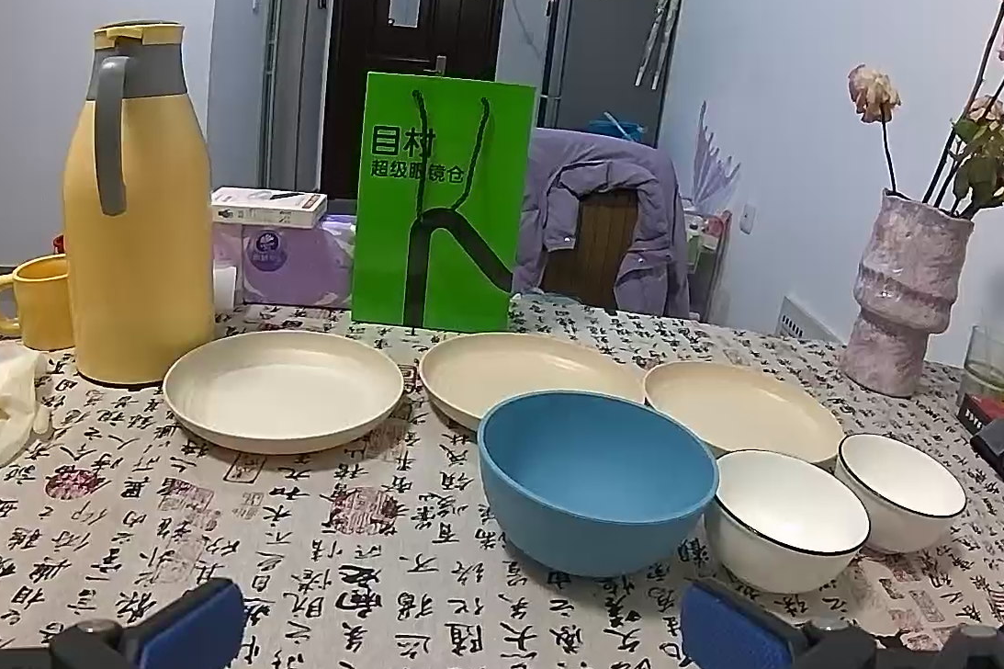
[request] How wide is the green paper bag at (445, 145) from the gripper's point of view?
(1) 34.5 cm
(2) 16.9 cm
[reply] 2
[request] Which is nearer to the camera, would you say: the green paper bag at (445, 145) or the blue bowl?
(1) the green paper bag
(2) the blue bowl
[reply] 2
